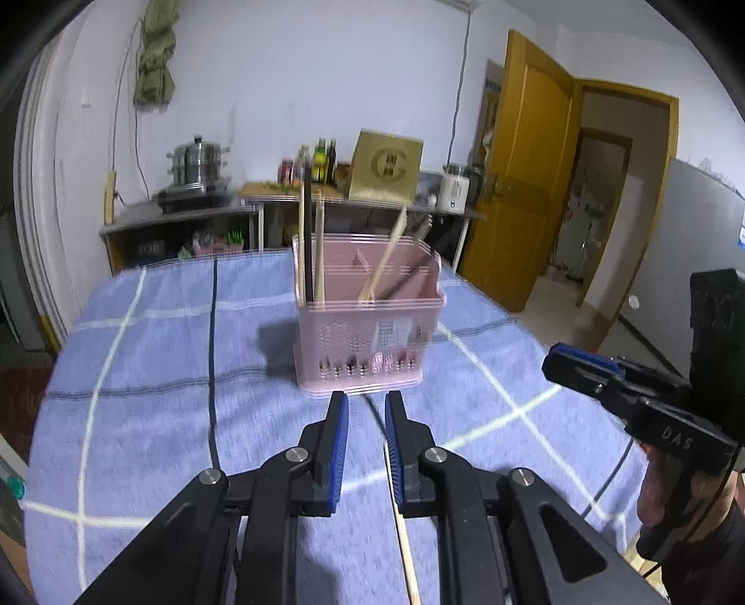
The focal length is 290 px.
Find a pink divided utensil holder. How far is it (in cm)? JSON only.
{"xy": [350, 345], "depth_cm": 27.6}
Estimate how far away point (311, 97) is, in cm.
114.0
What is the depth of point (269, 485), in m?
0.06
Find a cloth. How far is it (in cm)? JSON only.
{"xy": [503, 421], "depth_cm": 29.5}
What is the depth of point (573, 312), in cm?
237.8
